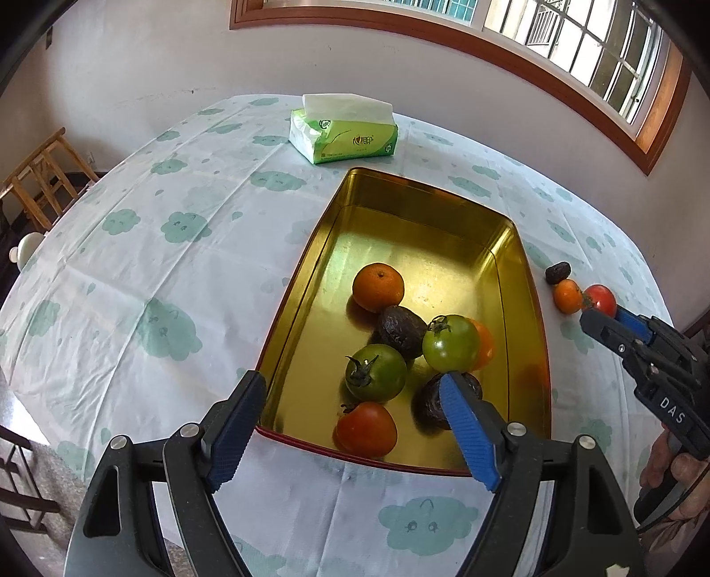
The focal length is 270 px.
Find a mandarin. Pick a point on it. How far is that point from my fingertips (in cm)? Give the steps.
Where the fingertips would meet: at (352, 372), depth: about 13.1 cm
Mandarin: at (378, 286), depth: about 18.9 cm
Forward = object depth - fingertip depth = 18.9 - 13.1 = 5.8 cm
Right of the fingertips: about 1.8 cm
Down from the fingertips: about -4.5 cm
Distance = sqrt(forward^2 + right^2 + down^2) = sqrt(5.8^2 + 1.8^2 + (-4.5)^2) = 7.6 cm
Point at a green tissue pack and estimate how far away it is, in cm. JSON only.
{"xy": [344, 133], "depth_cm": 30.4}
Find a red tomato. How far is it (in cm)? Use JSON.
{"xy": [366, 429], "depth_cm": 13.3}
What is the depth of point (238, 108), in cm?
44.9
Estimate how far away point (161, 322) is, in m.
0.174
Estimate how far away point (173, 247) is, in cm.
21.6
